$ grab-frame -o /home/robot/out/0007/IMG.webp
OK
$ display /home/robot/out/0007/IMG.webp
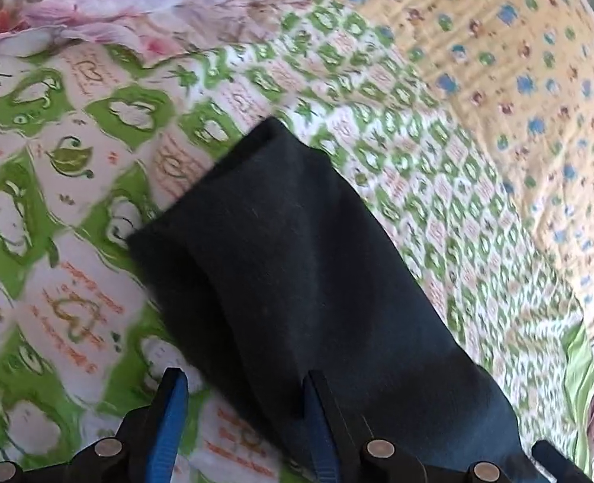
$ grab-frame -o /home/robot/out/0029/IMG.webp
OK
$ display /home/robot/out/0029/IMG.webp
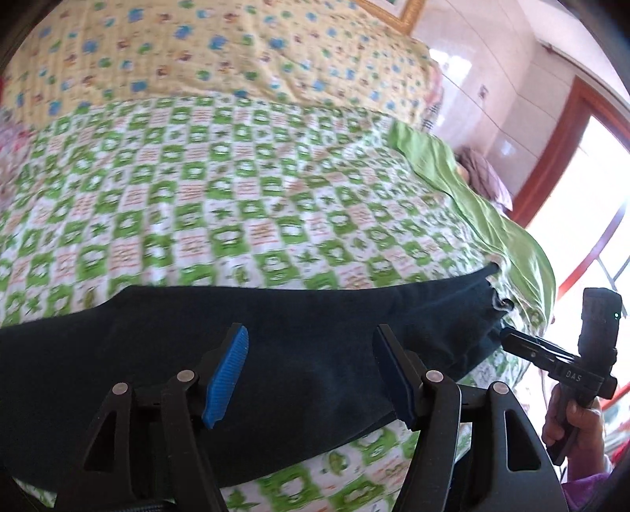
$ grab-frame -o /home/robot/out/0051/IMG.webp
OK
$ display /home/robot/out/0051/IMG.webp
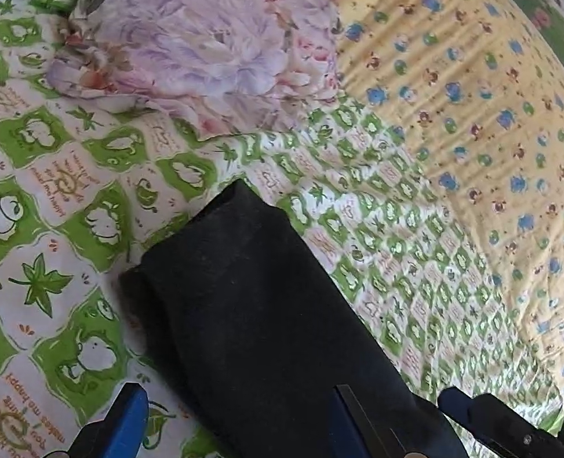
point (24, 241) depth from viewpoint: 13 cm.
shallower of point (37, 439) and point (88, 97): Point (37, 439).
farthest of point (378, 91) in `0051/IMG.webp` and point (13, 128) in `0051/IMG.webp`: Point (378, 91) in `0051/IMG.webp`.
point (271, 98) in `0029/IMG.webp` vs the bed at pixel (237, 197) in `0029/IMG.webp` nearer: The bed at pixel (237, 197) in `0029/IMG.webp`.
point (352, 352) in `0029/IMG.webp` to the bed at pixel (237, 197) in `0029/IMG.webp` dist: 24 cm.
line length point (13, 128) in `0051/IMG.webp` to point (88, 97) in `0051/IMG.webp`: 7 cm.
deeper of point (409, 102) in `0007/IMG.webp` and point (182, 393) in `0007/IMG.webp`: Point (409, 102) in `0007/IMG.webp`.
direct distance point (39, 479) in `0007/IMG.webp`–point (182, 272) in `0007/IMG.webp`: 10 cm.
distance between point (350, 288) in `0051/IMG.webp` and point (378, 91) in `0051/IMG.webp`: 40 cm.
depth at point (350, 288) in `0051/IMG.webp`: 34 cm.
